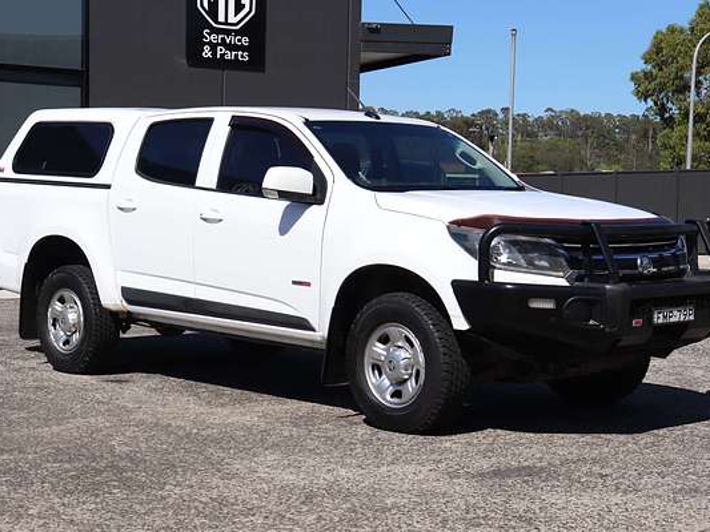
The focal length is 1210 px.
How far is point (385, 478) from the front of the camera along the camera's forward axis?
5.64 metres

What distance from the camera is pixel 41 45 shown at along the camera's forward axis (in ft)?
62.8

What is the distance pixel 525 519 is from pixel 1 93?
15574 mm

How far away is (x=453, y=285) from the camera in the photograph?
249 inches

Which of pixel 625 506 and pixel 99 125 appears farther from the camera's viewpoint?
pixel 99 125

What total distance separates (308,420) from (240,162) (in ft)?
5.73

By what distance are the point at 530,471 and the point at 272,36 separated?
16.6 meters

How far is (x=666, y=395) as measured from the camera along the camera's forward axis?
8.13 m

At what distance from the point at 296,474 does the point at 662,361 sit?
4.86m

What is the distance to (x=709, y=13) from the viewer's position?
176 ft

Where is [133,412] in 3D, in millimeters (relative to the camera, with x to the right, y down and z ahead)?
(-1309, 871, 7167)

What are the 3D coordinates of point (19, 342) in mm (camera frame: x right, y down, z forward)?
(-2799, 639, 10091)

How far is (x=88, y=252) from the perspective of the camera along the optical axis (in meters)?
8.43

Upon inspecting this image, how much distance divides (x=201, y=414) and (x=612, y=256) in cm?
257

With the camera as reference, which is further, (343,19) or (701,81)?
(701,81)

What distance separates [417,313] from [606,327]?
994 mm

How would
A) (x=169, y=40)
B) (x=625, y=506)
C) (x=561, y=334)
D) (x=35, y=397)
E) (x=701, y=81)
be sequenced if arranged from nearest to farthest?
(x=625, y=506) → (x=561, y=334) → (x=35, y=397) → (x=169, y=40) → (x=701, y=81)

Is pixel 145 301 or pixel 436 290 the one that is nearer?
pixel 436 290

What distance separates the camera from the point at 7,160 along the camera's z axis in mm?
9146

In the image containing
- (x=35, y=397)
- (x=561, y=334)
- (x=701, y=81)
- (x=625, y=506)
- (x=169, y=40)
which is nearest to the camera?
(x=625, y=506)

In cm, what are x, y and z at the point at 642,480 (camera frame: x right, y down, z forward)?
(135, 101, 568)

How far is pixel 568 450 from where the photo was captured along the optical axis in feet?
20.8

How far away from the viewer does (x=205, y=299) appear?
25.1 feet
